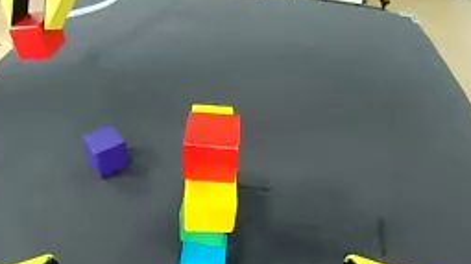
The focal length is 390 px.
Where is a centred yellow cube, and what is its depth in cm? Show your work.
Location: (209, 202)
Endpoints: (183, 205), (234, 208)
Size in the image = √((234 − 183)² + (208 − 205)²) = 51 px
True size ≈ 3.0 cm
Depth = focal length × true size / size in the image = 390 × 3.0 / 51 = 22.9 cm
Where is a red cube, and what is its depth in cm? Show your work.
Location: (213, 133)
Endpoints: (209, 179), (214, 113)
Size in the image = √((214 − 209)² + (179 − 113)²) = 66 px
True size ≈ 3.9 cm
Depth = focal length × true size / size in the image = 390 × 3.9 / 66 = 23.0 cm
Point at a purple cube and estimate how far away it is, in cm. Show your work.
Location: (106, 148)
Endpoints: (99, 129), (116, 172)
Size in the image = √((116 − 99)² + (172 − 129)²) = 46 px
True size ≈ 4.2 cm
Depth = focal length × true size / size in the image = 390 × 4.2 / 46 = 35.6 cm
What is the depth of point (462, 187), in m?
0.344
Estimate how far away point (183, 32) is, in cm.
57.7
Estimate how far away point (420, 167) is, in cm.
36.7
